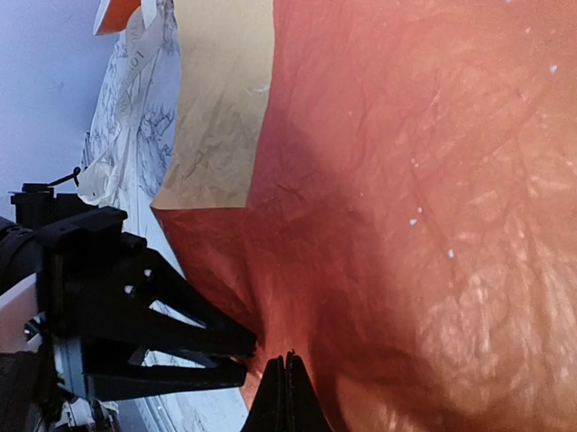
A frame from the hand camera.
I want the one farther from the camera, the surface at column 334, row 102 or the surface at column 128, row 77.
The surface at column 128, row 77
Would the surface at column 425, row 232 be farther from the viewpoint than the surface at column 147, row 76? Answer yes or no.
No
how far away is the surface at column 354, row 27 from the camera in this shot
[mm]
105mm
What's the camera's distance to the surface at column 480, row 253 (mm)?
75mm
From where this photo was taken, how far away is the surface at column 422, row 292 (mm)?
87mm
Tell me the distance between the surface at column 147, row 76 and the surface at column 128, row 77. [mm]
81mm
